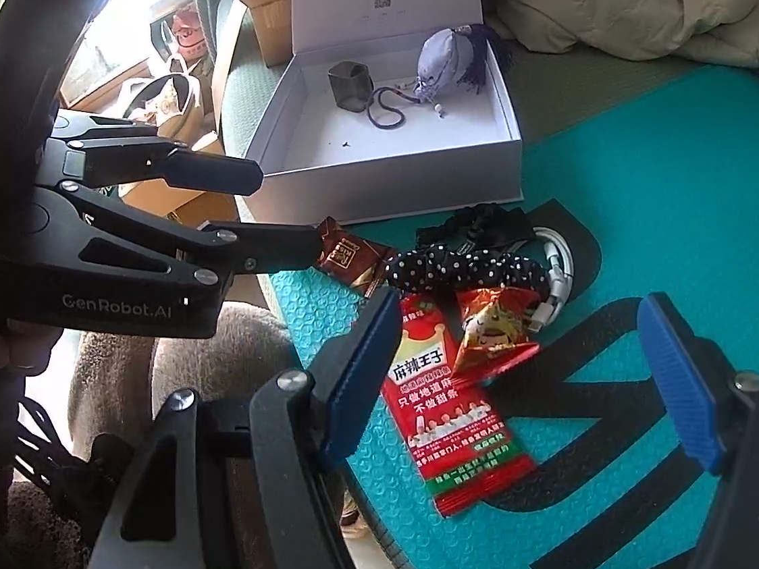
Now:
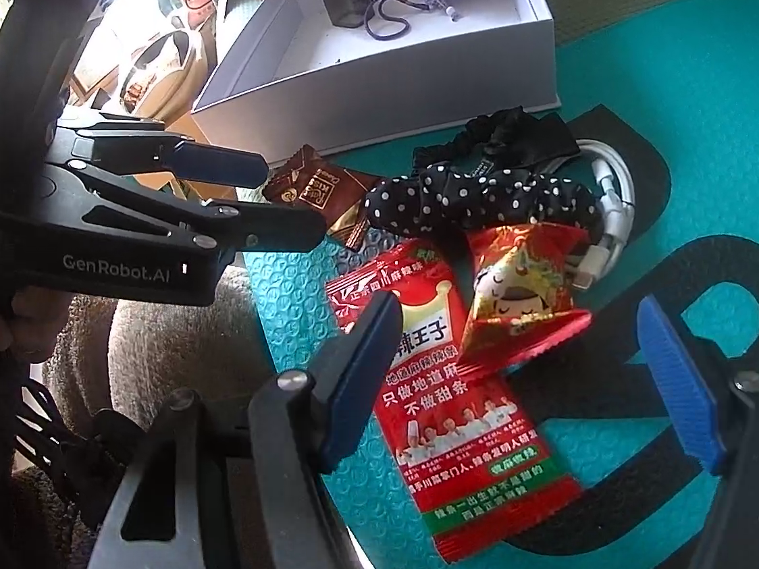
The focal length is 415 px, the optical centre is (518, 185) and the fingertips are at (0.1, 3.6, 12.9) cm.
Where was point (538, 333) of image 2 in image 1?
[506, 357]
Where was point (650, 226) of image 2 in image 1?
[583, 291]
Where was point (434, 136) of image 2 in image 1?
[428, 217]
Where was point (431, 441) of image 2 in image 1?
[433, 429]
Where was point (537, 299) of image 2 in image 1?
[505, 336]
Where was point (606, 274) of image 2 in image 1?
[550, 322]
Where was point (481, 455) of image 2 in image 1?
[467, 438]
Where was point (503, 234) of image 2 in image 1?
[482, 293]
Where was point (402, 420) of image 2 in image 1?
[412, 416]
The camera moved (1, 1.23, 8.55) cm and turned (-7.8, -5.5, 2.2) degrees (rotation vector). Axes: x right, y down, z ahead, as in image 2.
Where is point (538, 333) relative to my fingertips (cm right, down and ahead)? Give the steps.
In image 1: (506, 357)
Lens distortion: too large to triangulate
Estimated depth ≈ 13.6 cm
Right of the camera ≈ 0.7 cm
Down from the camera ≈ 5.1 cm
Offset = (right, down, depth) - fingertips = (0.7, 5.1, 13.6) - (0.1, 3.6, 12.9) = (0.6, 1.5, 0.7) cm
Between the fingers? maybe
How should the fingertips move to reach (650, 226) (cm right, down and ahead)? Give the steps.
In image 1: (583, 291)
Lens distortion: too large to triangulate
Estimated depth ≈ 19.2 cm
Right of the camera ≈ 6.4 cm
Down from the camera ≈ 2.0 cm
Offset = (right, down, depth) - fingertips = (6.4, 2.0, 19.2) - (0.1, 3.6, 12.9) = (6.3, -1.6, 6.3) cm
Between the fingers? no
